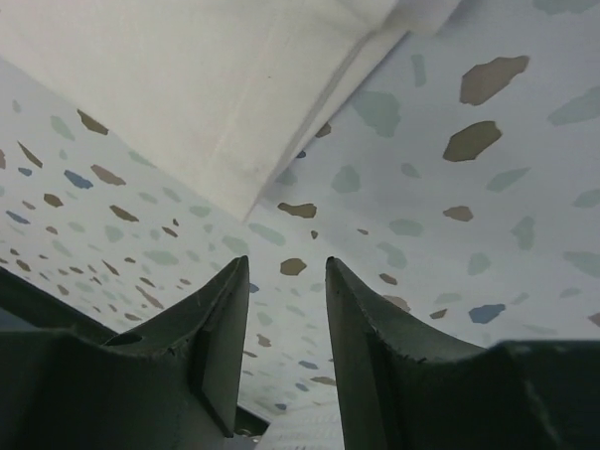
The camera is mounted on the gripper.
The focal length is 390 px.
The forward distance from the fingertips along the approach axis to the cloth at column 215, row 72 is 5 centimeters.
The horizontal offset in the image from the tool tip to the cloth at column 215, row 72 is 3 centimeters left.
